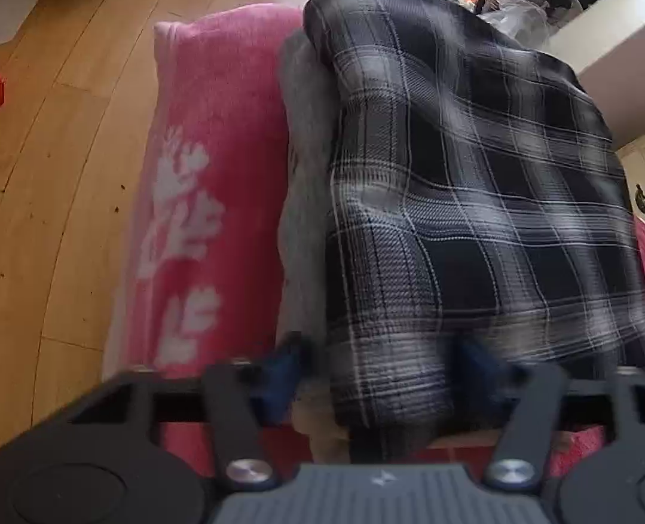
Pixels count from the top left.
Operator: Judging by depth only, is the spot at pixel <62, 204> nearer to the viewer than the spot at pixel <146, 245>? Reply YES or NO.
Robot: NO.
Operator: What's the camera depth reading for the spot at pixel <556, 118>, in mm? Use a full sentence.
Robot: Looking through the camera, the spot at pixel <556, 118> is about 225 millimetres away.
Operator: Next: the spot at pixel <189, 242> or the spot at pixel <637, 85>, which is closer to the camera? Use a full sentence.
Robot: In the depth comparison of the spot at pixel <189, 242> and the spot at pixel <637, 85>, the closer one is the spot at pixel <189, 242>.
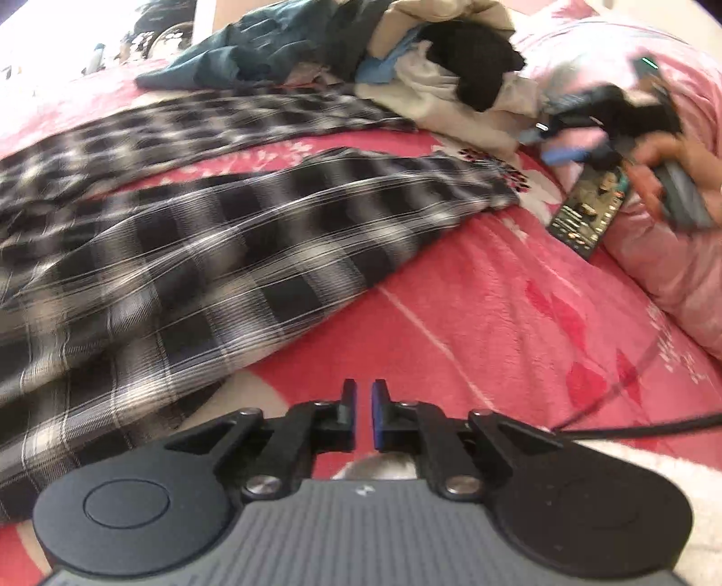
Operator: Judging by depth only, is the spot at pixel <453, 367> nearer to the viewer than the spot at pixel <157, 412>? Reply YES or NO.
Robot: NO.
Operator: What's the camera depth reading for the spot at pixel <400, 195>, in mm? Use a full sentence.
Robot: Looking through the camera, the spot at pixel <400, 195> is about 296 millimetres away.
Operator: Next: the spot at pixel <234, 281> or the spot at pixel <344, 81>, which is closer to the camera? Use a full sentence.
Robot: In the depth comparison of the spot at pixel <234, 281> and the spot at pixel <344, 81>, the closer one is the spot at pixel <234, 281>.
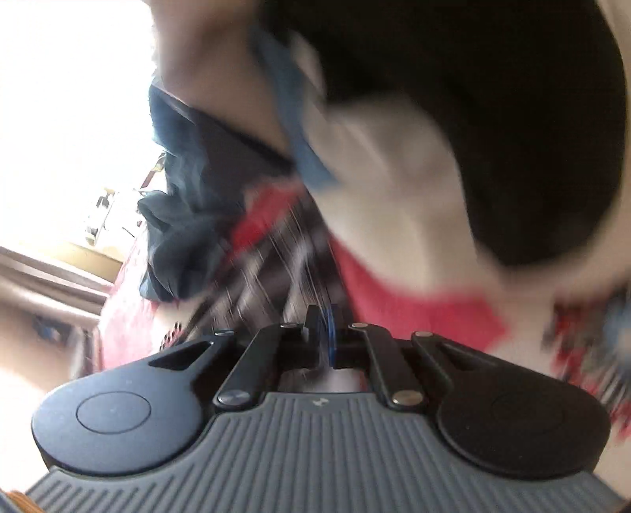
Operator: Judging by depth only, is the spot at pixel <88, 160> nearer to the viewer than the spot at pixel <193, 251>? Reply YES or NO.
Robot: NO.
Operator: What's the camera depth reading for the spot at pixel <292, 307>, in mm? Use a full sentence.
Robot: Looking through the camera, the spot at pixel <292, 307> is about 234 millimetres away.
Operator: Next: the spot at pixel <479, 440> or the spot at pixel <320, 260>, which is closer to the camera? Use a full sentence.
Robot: In the depth comparison of the spot at pixel <479, 440> and the spot at pixel <320, 260>, the closer one is the spot at pixel <479, 440>.
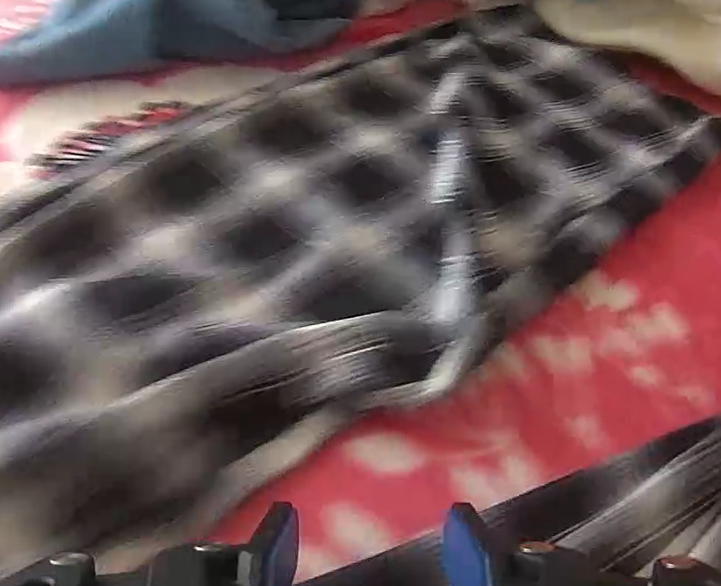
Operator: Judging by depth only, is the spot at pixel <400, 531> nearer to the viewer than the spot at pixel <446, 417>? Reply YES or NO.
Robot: YES.
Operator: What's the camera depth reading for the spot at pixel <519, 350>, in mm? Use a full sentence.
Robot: Looking through the camera, the spot at pixel <519, 350> is about 225 millimetres away.
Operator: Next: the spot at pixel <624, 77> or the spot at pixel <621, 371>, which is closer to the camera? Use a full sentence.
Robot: In the depth comparison of the spot at pixel <624, 77> and the spot at pixel <621, 371>, the closer one is the spot at pixel <621, 371>.
